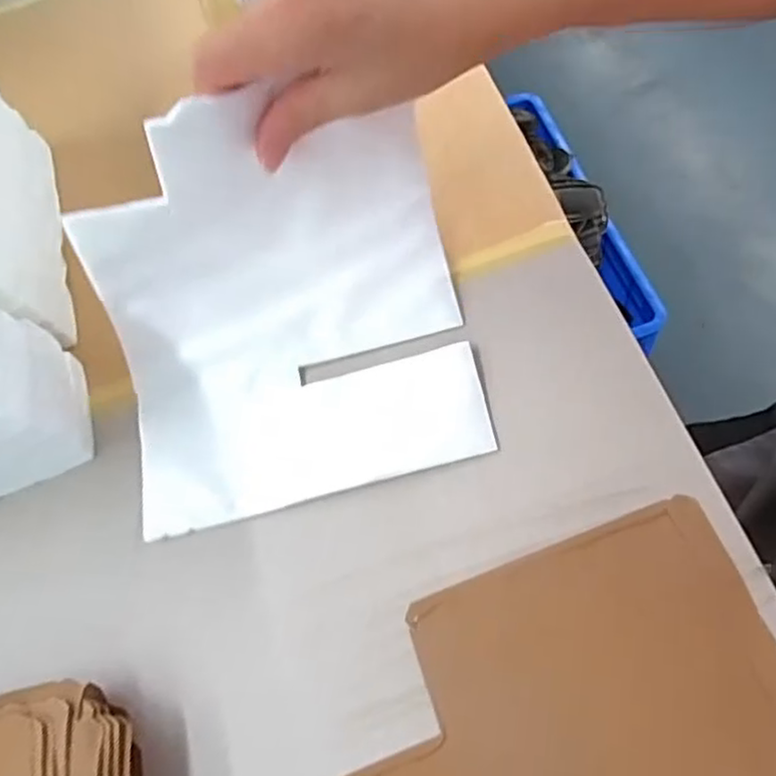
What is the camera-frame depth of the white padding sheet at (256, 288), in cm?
32.2
